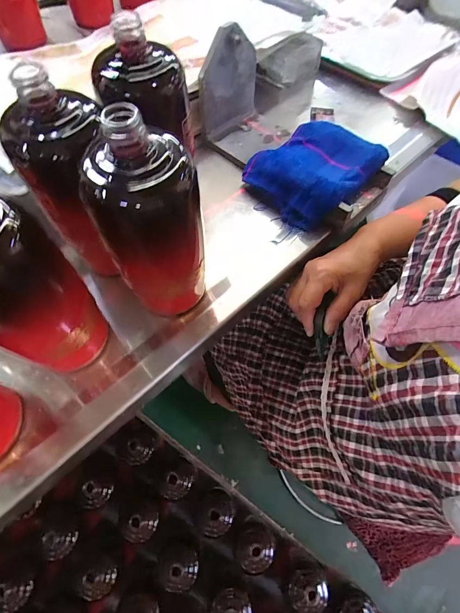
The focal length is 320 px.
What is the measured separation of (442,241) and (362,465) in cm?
23.1

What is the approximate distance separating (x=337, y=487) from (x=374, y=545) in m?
0.191

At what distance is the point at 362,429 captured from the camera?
34.1 centimetres

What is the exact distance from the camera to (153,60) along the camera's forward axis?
0.271 m

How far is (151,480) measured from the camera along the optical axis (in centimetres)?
74.0

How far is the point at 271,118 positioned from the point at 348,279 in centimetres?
31.4

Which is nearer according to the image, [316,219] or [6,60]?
[316,219]

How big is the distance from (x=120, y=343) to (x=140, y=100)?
0.237m

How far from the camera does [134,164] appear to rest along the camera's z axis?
204mm

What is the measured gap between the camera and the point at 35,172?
24.0 centimetres

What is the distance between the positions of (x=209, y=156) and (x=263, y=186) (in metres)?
0.112

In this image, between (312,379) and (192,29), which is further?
(192,29)

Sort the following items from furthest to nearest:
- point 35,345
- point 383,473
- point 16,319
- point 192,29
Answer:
point 192,29
point 383,473
point 35,345
point 16,319

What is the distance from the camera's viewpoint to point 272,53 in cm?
49.7

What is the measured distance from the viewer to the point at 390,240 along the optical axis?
366 mm

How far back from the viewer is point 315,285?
1.159 feet

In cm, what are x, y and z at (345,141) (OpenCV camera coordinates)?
(14.8, -21.4, 41.1)

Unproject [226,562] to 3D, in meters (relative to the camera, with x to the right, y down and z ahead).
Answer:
(-0.008, 0.567, 0.706)

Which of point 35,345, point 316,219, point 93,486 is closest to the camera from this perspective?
point 35,345

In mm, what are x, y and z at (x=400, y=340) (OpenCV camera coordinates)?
(118, 24, 221)

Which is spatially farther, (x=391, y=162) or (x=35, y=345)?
(x=391, y=162)

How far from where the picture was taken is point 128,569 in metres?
0.674

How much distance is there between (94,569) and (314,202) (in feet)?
2.652
